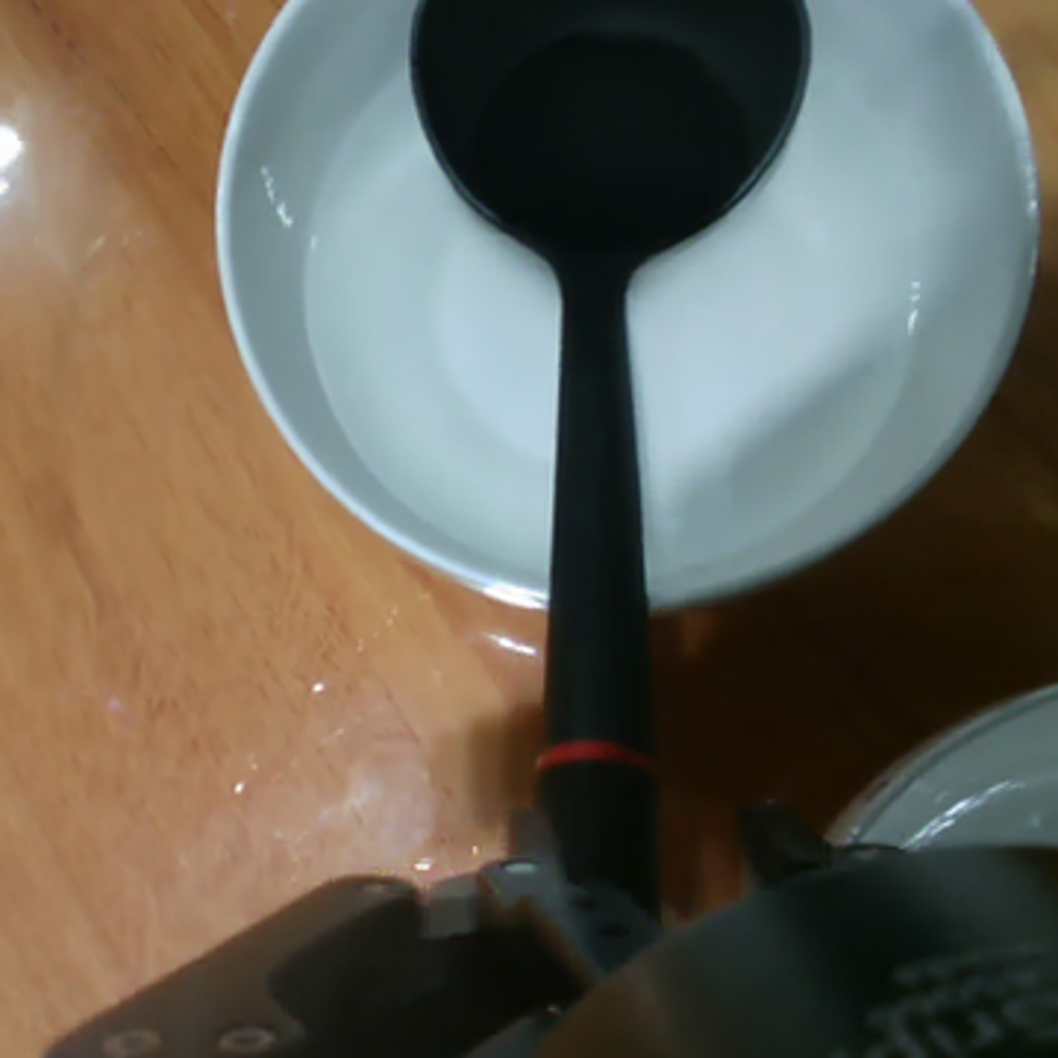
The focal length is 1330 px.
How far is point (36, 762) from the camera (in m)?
0.368
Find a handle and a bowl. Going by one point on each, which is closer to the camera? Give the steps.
Handle: at (595, 762), depth ≈ 24.0 cm
Bowl: at (830, 312), depth ≈ 34.5 cm
Depths: 24.0 < 34.5
Closer to the camera: handle
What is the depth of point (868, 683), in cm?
35.0
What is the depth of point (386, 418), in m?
0.341
